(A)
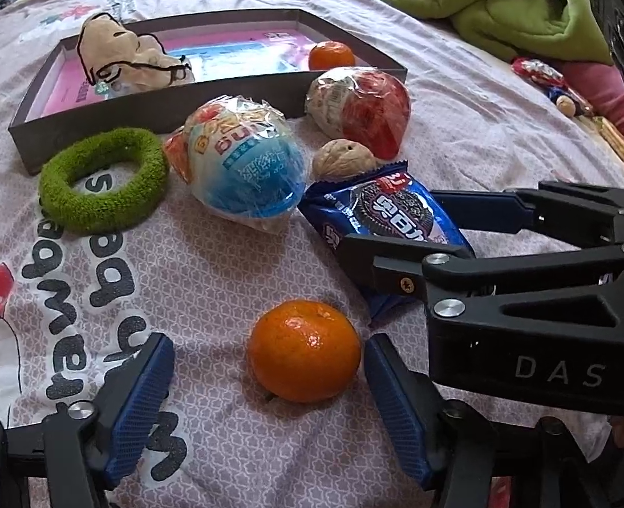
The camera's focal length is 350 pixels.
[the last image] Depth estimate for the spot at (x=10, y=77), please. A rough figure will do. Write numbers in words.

Twenty-four centimetres.

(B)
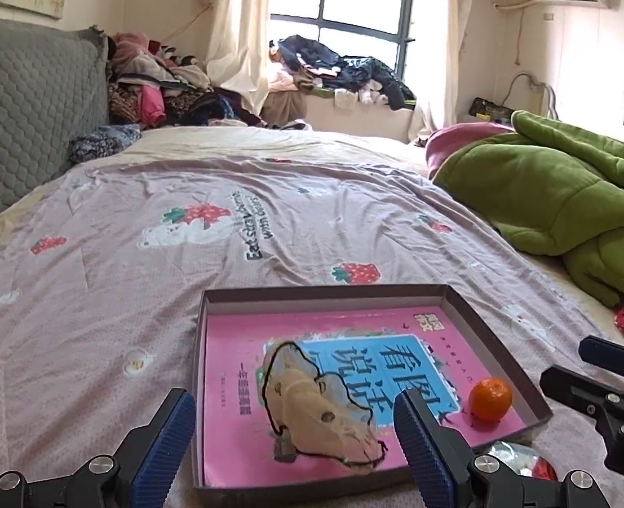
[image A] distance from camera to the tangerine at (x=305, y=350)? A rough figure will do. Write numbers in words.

Eleven centimetres.

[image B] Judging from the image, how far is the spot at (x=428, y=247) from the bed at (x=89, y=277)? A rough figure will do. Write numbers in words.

Fifty-three centimetres.

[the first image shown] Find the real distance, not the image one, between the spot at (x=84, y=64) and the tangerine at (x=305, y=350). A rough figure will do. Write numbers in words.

Twenty-two centimetres.

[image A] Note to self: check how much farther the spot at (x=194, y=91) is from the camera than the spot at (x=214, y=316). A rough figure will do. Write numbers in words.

Six centimetres.

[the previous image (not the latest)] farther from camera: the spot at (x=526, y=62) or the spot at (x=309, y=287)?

The spot at (x=526, y=62).

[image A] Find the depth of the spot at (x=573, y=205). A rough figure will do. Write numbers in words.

Twelve centimetres.

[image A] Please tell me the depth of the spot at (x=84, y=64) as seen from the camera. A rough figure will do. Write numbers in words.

Seventeen centimetres.

